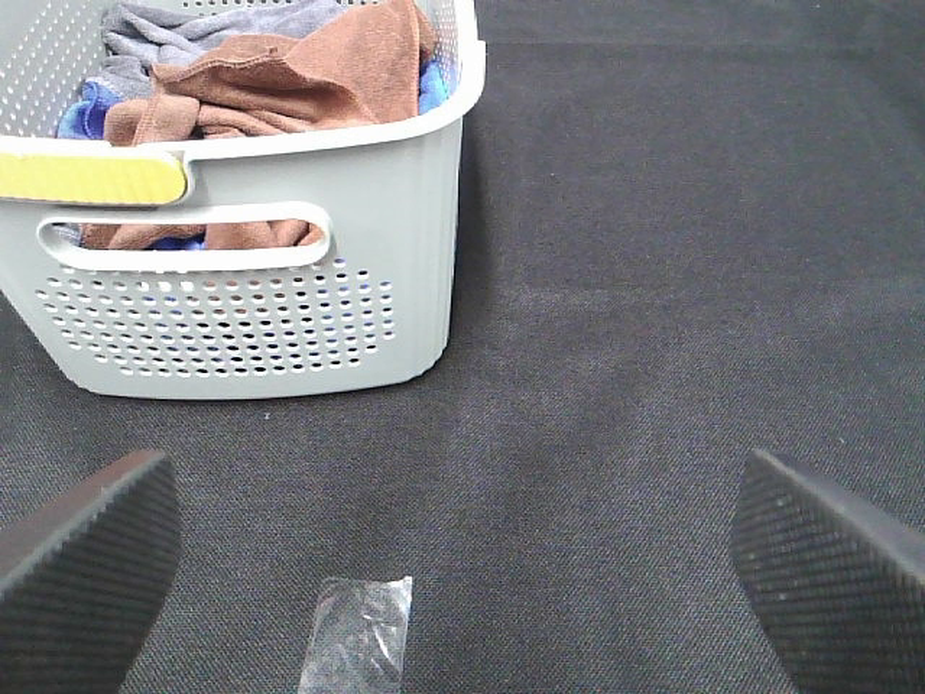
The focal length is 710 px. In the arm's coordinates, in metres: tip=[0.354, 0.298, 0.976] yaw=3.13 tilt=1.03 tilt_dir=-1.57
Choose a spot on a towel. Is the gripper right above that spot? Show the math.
Towel: pixel (291, 81)
Going straight down, the gripper lands: below the image
Gap right in the image: about -0.103 m
Gap up in the image: about 0.337 m
Image right, in the arm's axes = (cos(yaw), sin(yaw)) = (cos(3.13), sin(3.13)) = (-1.000, 0.012)
Image up, in the arm's axes = (-sin(yaw), cos(yaw)) = (-0.012, -1.000)
Move = gap right * image right + gap up * image up = -0.103 * (-1.000, 0.012) + 0.337 * (-0.012, -1.000) = (0.099, -0.338) m
New position = tip + move = (0.354, 0.298) + (0.099, -0.338) = (0.453, -0.040) m
Distance to move = sqrt(0.099^2 + (-0.338)^2) = 0.352 m
Lined up (within 0.02 m)? 0.352 >= 0.02, so no
